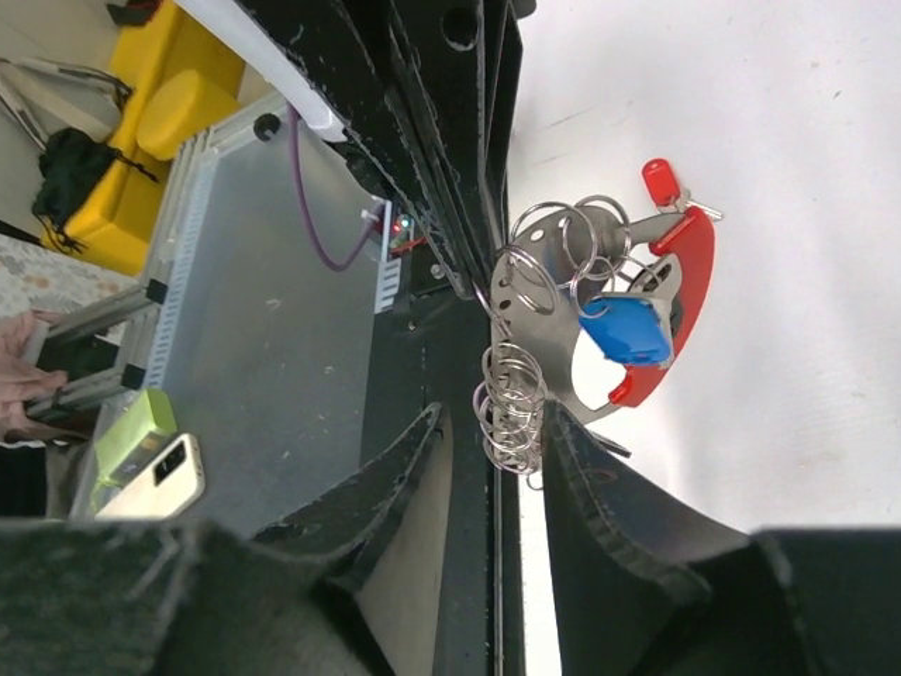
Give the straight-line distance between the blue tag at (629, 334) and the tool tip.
6.5cm
